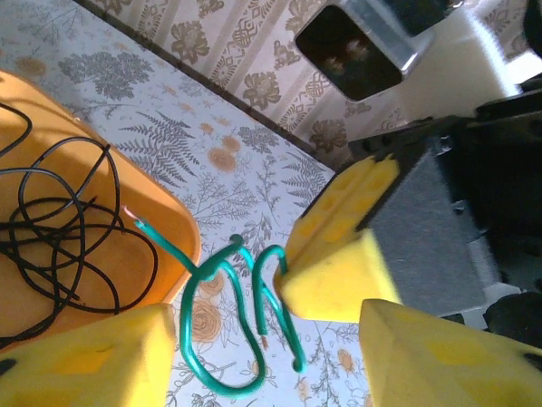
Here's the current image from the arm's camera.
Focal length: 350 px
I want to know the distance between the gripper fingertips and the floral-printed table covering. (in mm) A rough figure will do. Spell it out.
three hundred sixty-six millimetres
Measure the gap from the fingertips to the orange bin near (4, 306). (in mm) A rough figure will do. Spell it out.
two hundred thirty-one millimetres
